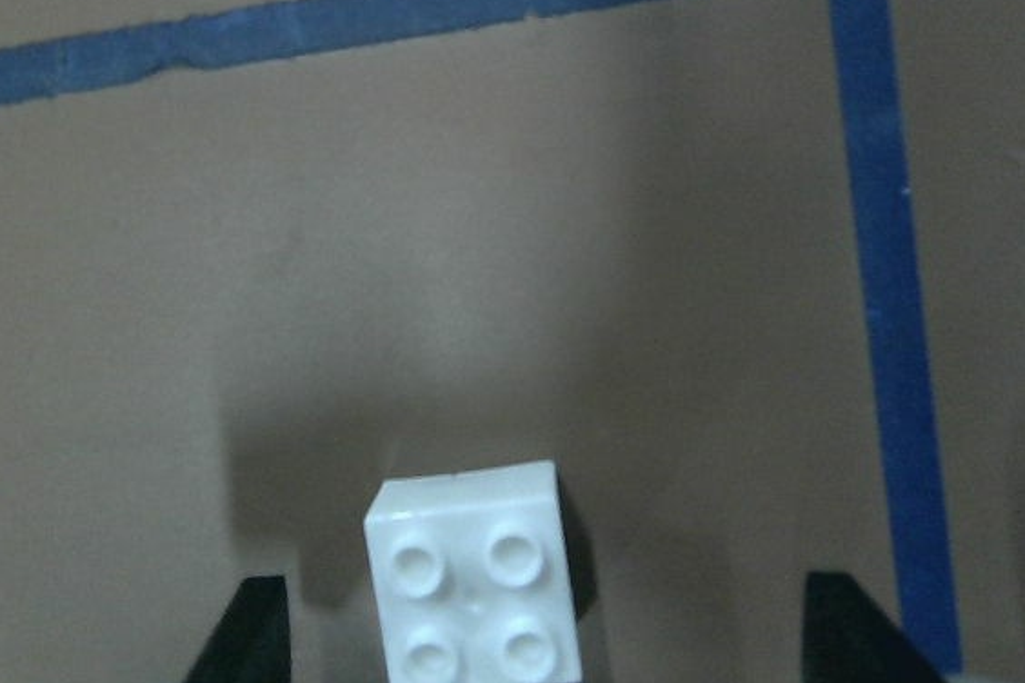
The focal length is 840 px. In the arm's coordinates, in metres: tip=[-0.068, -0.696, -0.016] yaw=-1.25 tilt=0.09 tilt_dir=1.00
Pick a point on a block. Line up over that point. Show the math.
Block: pixel (469, 567)
Going straight down, the gripper lands at: (549, 583)
Error right in the image ≈ -0.013 m
Error up in the image ≈ 0.011 m
Image right, in the arm's axes = (cos(yaw), sin(yaw)) = (cos(-1.25), sin(-1.25)) = (0.315, -0.949)
Image up, in the arm's axes = (-sin(yaw), cos(yaw)) = (0.949, 0.315)
Move = error right × image right + error up × image up = -0.013 × (0.315, -0.949) + 0.011 × (0.949, 0.315) = (0.006, 0.016) m
New position = tip + move = (-0.068, -0.696) + (0.006, 0.016) = (-0.062, -0.680) m
Distance to move = √(0.006² + 0.016²) = 0.017 m
Lined up before moving (within 0.02 m)? 0.017 < 0.02, so yes
